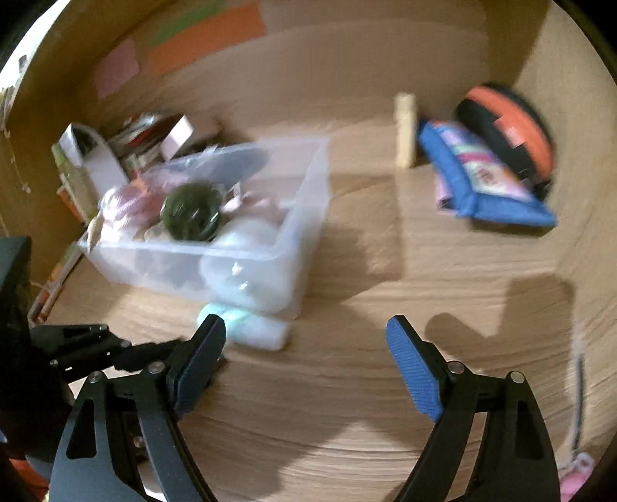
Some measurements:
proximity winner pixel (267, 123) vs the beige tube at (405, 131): The beige tube at (405, 131)
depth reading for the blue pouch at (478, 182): 15.1 centimeters
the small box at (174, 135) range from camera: 27.7 centimeters
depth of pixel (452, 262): 17.3 centimeters
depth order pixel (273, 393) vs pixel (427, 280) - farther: Pixel (427, 280)
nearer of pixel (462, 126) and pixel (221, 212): Pixel (221, 212)
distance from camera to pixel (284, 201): 27.6 centimeters
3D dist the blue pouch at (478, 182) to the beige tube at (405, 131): 13.5 centimeters
